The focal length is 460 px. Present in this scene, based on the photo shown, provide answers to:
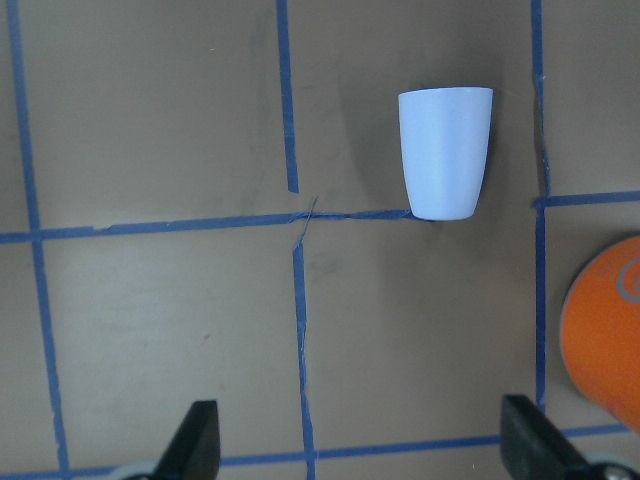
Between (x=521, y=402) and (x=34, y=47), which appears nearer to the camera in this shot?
(x=521, y=402)

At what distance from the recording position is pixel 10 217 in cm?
43.5

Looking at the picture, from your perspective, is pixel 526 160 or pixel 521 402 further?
pixel 526 160

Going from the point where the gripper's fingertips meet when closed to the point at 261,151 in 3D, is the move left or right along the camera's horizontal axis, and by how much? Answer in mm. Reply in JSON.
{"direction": "left", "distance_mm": 68}

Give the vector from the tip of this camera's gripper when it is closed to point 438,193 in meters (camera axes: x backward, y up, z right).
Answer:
(-0.229, 0.098, 0.086)

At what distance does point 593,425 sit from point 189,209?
1.524 ft

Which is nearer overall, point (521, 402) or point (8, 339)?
point (521, 402)

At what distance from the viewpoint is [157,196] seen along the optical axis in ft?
1.435

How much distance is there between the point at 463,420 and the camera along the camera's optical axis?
47.2 cm

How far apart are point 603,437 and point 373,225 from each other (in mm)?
329

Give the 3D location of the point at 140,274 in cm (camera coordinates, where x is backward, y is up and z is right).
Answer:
(-44.5, -3.1, -17.3)

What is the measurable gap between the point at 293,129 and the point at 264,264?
131 mm

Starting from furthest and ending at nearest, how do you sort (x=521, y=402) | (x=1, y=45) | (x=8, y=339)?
(x=8, y=339), (x=1, y=45), (x=521, y=402)

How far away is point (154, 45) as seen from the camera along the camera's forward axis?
0.422 m

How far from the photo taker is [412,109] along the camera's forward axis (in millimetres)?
381

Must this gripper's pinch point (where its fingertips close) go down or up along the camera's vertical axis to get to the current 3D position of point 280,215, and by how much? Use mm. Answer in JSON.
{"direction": "up", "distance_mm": 83}

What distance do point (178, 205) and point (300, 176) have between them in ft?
0.389

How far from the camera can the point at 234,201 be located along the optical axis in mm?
441

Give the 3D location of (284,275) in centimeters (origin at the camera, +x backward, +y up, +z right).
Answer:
(-45.0, -3.3, -3.6)

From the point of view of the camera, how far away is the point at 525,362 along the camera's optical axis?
1.536 ft

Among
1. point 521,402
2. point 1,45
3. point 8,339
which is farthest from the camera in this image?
point 8,339

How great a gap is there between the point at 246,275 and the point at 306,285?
59mm

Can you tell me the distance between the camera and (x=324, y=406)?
1.528ft

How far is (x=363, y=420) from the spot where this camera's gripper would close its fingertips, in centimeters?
33.3

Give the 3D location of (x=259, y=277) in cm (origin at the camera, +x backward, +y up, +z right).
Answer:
(-44.9, -3.5, -6.0)

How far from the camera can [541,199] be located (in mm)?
451

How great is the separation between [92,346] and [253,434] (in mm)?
180
